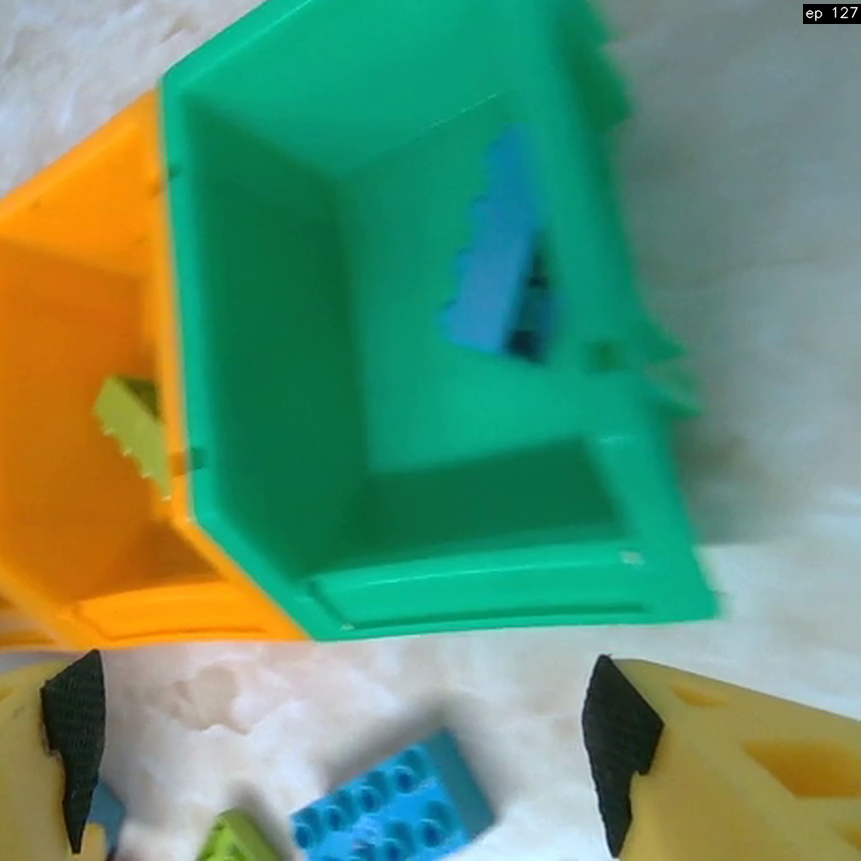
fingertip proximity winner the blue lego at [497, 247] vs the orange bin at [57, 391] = blue lego
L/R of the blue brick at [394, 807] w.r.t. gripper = right
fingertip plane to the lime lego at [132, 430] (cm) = 19.8
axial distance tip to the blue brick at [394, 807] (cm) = 8.5
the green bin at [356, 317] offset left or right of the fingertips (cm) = 0.7 to the right
